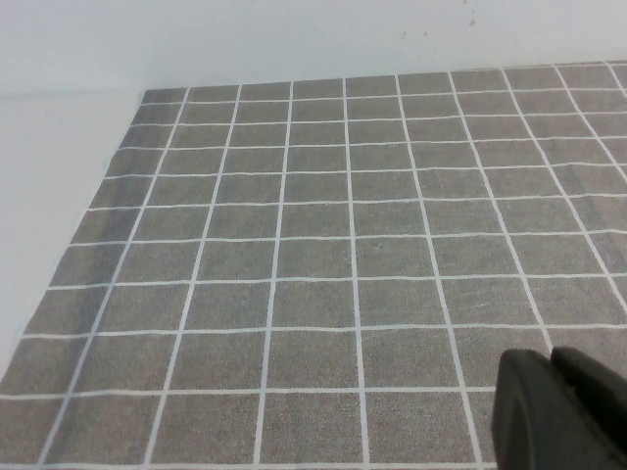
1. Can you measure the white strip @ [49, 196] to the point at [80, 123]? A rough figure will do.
114 millimetres
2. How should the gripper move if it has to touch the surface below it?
Slowly and gently, without scraping
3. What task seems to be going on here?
None obvious; the surface is empty
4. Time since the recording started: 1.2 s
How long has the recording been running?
1.2 s
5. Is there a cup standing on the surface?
No, there is no cup on the surface.
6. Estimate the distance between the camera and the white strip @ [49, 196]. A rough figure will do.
447 millimetres
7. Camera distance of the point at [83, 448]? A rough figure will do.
280 millimetres
